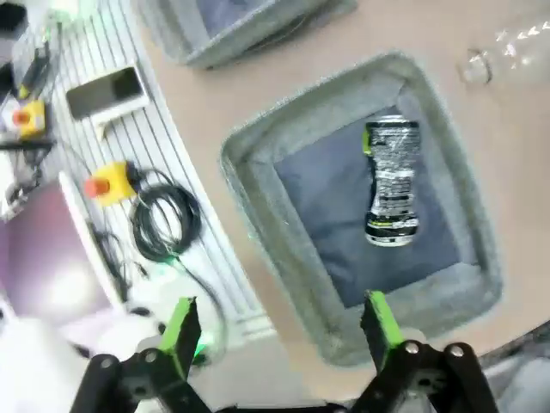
camera-to-pixel 512,40 distance	10.3 inches.
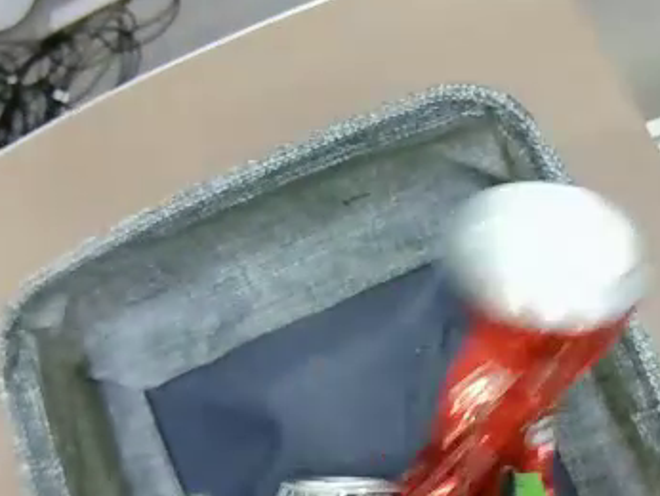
camera-to-pixel 69,374 distance	11.0 inches.
